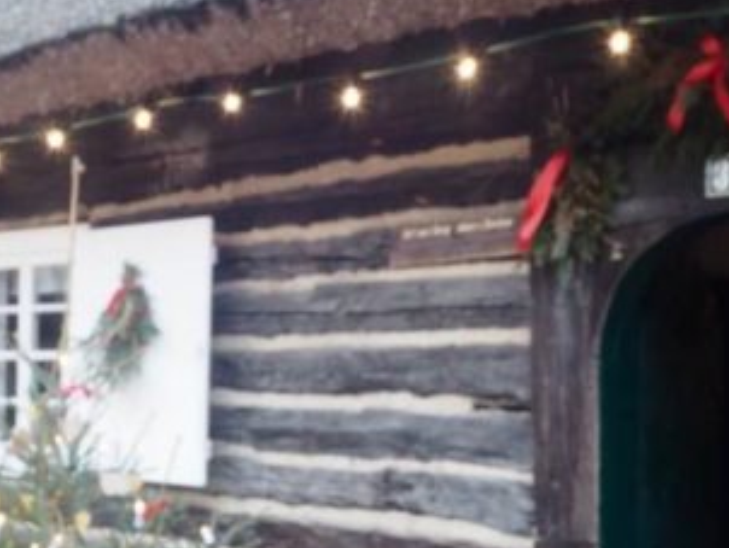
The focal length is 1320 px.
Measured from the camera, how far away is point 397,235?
4.88m

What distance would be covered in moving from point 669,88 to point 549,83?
458mm

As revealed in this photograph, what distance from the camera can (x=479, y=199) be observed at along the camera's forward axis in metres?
4.63

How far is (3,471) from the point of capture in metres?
4.50

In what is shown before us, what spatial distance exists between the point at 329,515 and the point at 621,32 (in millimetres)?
2129

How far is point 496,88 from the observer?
464 cm

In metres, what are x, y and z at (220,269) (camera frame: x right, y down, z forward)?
(-0.60, -0.02, 5.52)

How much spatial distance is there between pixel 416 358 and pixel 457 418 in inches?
11.4

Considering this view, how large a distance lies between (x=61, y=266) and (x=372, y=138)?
197 centimetres

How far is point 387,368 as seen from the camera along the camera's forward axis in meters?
4.86

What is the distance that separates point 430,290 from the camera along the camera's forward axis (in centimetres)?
475

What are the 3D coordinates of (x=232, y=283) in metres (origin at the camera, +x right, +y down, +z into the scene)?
(-0.55, 0.04, 5.48)

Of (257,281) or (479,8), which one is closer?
(479,8)

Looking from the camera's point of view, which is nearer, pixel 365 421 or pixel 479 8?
pixel 479 8

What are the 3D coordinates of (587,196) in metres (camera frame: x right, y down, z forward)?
(0.71, -0.24, 4.21)

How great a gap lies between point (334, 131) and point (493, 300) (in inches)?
41.0

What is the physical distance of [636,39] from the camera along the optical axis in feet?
13.6

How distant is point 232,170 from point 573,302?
6.07ft

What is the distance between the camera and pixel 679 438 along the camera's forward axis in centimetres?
487

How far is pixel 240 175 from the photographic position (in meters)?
5.52
